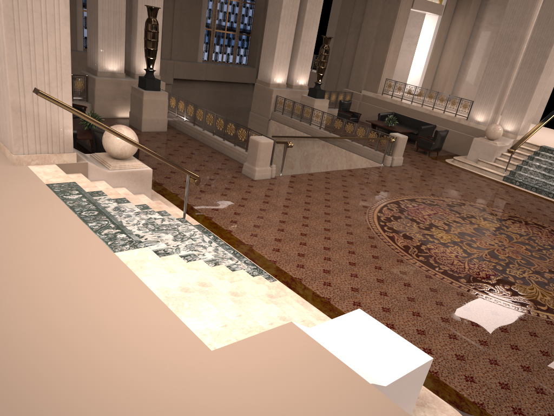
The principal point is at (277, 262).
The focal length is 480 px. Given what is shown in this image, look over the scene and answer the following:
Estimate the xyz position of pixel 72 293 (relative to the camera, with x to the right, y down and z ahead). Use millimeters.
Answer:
(-1551, 236, 3620)

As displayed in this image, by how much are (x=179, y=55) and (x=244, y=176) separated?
42.5ft

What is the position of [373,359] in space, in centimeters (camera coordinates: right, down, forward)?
(76, 77, 379)

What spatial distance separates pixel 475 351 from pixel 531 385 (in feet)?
2.21

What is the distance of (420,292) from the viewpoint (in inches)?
265

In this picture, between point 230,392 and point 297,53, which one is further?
point 297,53

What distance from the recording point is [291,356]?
11.1 feet

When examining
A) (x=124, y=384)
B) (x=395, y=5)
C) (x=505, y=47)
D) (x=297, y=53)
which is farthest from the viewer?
(x=395, y=5)

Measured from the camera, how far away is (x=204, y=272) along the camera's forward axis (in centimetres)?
478

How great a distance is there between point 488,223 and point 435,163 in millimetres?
4748

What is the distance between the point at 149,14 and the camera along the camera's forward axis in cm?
1099

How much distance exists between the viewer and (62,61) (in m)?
5.58

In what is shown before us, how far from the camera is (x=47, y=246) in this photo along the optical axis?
4.19 metres

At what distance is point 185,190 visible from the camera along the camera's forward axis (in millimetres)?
6817

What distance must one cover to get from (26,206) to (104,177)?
184 centimetres

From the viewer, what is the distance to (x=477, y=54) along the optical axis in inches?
816

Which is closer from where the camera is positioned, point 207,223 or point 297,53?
point 207,223

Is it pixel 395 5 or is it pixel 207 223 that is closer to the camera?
pixel 207 223

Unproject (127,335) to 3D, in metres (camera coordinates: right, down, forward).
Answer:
(-1.03, 0.50, 3.30)

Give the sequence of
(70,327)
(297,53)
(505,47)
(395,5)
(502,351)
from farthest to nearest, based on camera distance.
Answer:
(395,5), (297,53), (505,47), (502,351), (70,327)

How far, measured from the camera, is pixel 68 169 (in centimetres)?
616

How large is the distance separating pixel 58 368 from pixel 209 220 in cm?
497

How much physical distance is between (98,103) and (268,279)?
28.5 ft
